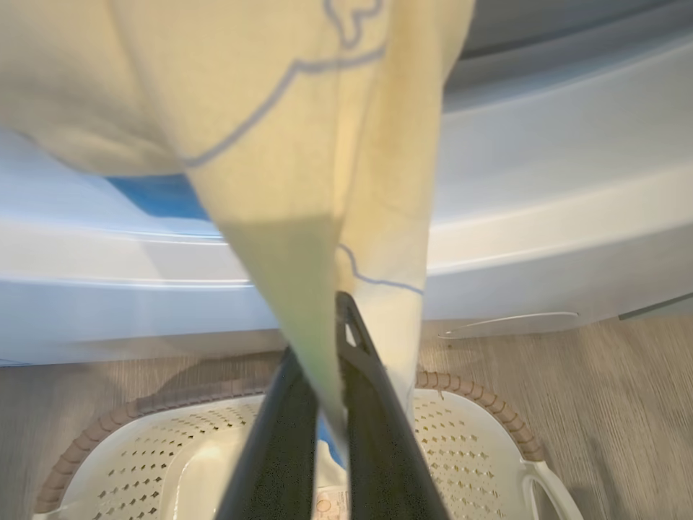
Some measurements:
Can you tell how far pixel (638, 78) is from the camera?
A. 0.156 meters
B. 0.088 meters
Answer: B
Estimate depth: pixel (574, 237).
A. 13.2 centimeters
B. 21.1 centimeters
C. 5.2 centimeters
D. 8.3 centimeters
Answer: A
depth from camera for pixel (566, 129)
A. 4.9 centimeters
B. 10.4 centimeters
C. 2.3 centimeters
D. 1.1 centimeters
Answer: B
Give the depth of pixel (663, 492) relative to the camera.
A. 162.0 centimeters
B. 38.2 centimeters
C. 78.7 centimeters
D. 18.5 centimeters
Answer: B
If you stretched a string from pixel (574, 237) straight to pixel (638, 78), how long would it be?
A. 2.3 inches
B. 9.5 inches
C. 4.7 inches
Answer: A
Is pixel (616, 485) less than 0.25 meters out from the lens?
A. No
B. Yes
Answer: A
